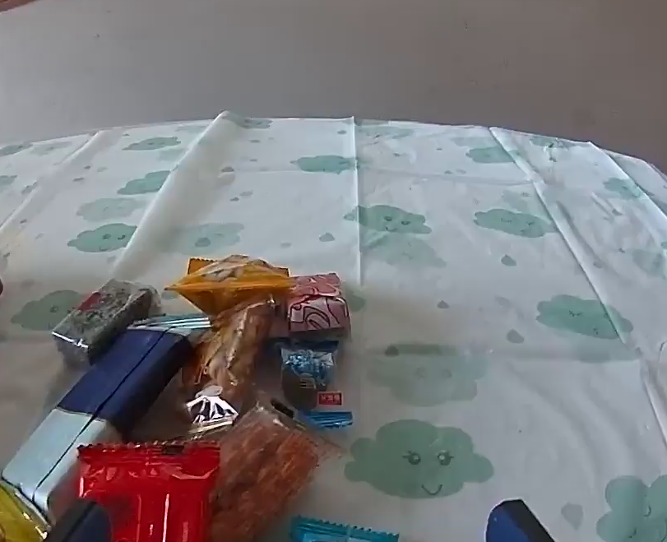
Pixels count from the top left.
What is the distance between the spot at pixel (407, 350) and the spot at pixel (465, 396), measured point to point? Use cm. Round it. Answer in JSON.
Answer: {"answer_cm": 4}
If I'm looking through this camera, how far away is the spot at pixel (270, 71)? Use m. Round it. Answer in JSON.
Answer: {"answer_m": 1.18}
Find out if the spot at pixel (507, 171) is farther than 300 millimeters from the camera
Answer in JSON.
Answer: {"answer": true}
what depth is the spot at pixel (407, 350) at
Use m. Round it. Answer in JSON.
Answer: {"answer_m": 0.28}
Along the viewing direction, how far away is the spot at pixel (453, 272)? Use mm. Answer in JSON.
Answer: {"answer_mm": 346}
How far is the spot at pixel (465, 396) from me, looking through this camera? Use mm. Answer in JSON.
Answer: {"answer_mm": 255}
